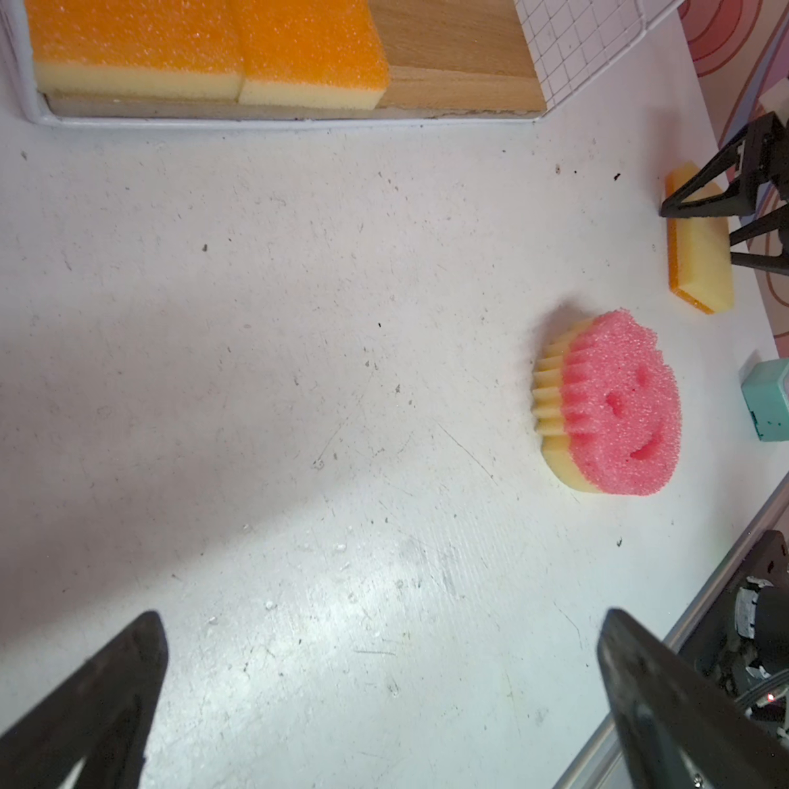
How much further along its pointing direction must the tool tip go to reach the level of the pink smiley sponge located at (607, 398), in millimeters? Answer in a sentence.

The forward distance from the fingertips along the gripper's pointing direction to the pink smiley sponge located at (607, 398) is 172 millimeters.

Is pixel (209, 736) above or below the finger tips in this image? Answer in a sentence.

Pixel (209, 736) appears below the finger tips in the image.

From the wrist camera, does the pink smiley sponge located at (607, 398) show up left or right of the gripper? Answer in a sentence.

The lateral correction needed for the pink smiley sponge located at (607, 398) is to the right.

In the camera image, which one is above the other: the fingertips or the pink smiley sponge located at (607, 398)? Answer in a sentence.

In the camera image, the pink smiley sponge located at (607, 398) is above the fingertips.

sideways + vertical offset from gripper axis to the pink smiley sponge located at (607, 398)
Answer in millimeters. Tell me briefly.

Move 139 millimeters right and 37 millimeters down.

